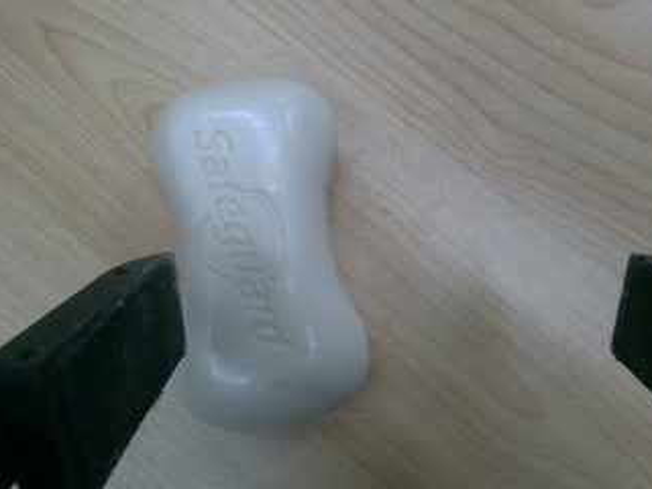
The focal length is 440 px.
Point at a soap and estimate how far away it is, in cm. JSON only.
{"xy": [259, 276], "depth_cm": 10.6}
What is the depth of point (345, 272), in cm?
13.6
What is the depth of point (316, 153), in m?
0.117
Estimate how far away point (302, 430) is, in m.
0.131
